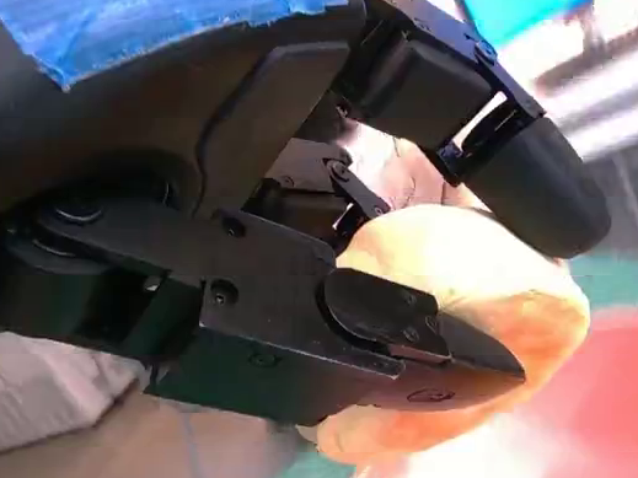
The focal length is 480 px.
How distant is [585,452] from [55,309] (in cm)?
26.5

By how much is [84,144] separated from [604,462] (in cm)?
27.6

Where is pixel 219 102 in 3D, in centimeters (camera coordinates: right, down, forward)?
(-1.3, -1.8, 6.4)

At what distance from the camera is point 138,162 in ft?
0.21

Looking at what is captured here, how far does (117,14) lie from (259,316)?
0.134ft

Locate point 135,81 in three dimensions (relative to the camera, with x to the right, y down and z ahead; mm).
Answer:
(-21, -18, 55)

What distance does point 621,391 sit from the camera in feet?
0.72

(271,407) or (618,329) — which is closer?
(271,407)

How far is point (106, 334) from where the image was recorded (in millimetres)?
69

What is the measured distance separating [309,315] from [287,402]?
0.02m

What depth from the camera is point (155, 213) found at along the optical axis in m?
0.07

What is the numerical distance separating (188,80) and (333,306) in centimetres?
3.8

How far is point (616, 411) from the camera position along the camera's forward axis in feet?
0.74

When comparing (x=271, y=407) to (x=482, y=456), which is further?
(x=482, y=456)

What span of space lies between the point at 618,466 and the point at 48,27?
286 mm

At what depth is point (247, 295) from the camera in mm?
68

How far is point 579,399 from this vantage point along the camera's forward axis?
0.761 feet

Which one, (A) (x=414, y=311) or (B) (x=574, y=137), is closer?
(A) (x=414, y=311)

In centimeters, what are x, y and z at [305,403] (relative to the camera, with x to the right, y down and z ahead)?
(-0.2, 2.7, 8.0)

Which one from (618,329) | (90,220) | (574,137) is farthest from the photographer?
(574,137)

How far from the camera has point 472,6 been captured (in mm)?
890

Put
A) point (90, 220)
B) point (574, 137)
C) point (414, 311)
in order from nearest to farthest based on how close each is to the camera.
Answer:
point (90, 220) → point (414, 311) → point (574, 137)

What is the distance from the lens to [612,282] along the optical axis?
0.40 m
